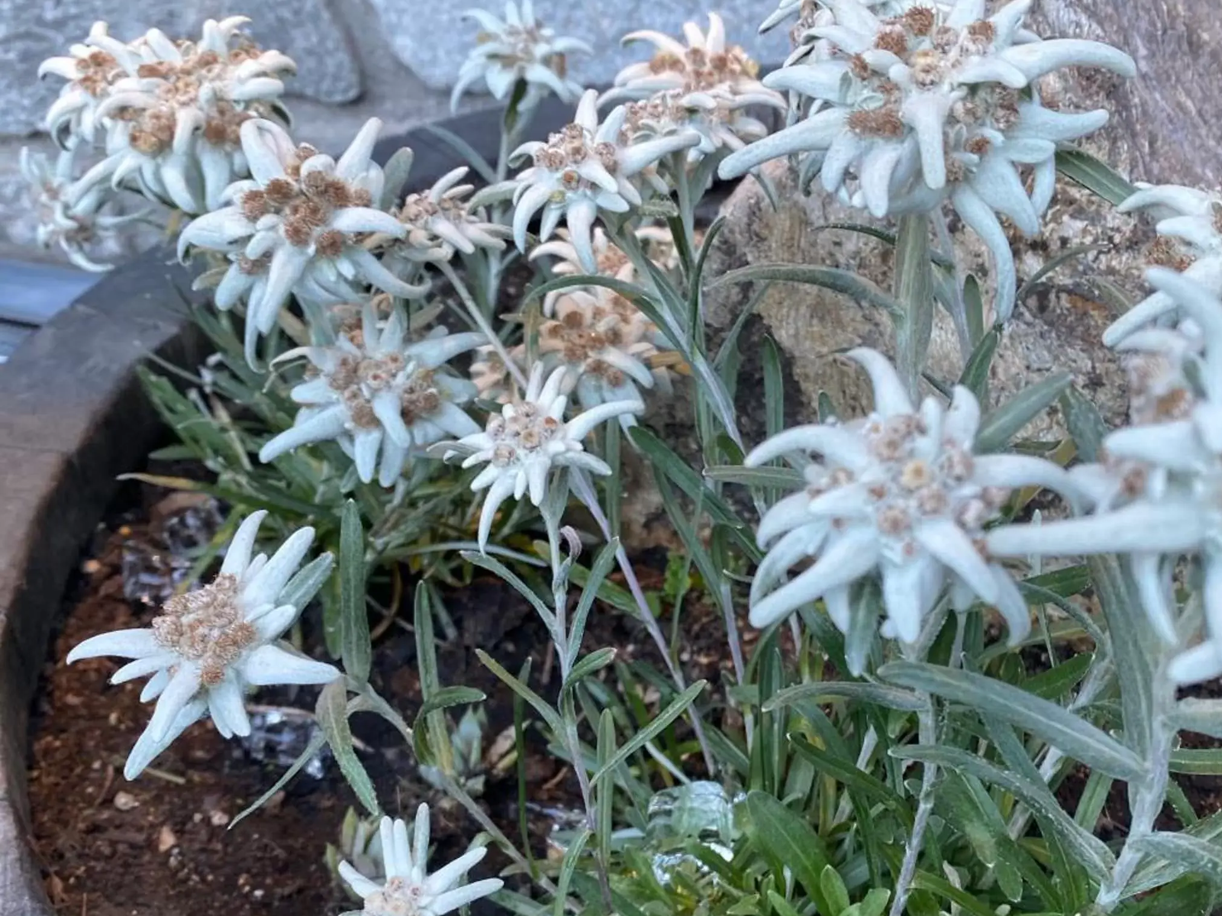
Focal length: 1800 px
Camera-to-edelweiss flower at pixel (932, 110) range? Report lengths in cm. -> 37.1
